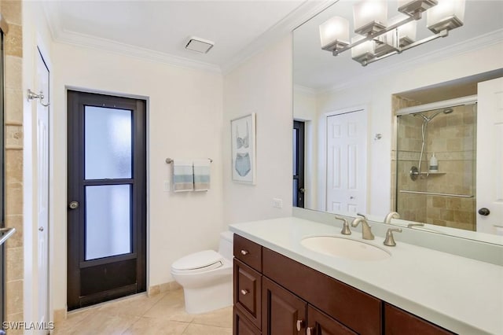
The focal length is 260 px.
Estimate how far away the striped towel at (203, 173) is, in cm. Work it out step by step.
Endpoints: (202, 159), (203, 191)
True span ≈ 34.7 cm
Span in pixels = sqrt((203 - 202)^2 + (191 - 159)^2) = 32 px
Depth = focal length * true span / span in pixels = 260 * 34.7 / 32 = 281.9 cm
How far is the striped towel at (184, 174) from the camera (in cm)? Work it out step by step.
Endpoints: (182, 160), (182, 191)
True span ≈ 33.0 cm
Span in pixels = 191 - 160 = 31 px
Depth = focal length * true span / span in pixels = 260 * 33.0 / 31 = 276.8 cm
